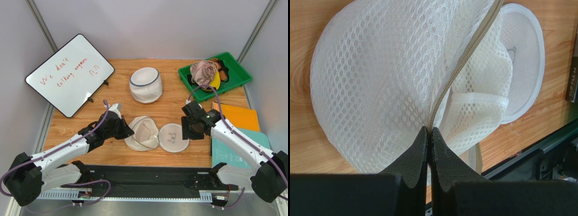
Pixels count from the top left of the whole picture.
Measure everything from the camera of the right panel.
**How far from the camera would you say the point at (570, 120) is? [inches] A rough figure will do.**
19

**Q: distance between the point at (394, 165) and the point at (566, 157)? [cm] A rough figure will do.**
47

